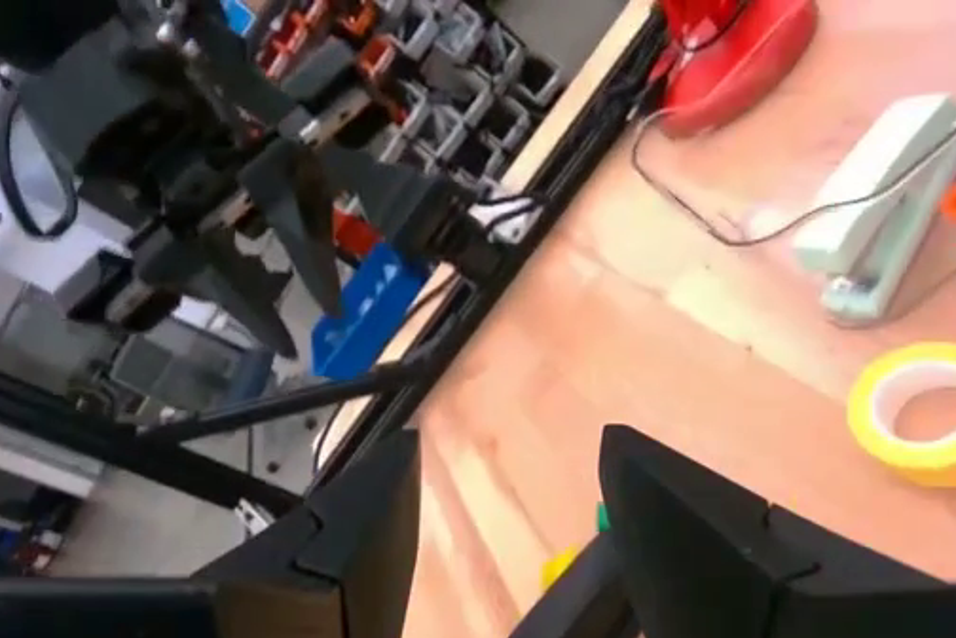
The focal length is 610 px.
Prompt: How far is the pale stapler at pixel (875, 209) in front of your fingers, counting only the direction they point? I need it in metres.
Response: Approximately 0.214m.

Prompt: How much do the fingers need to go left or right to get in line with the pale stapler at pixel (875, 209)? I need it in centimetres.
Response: From here, 20.3cm right.

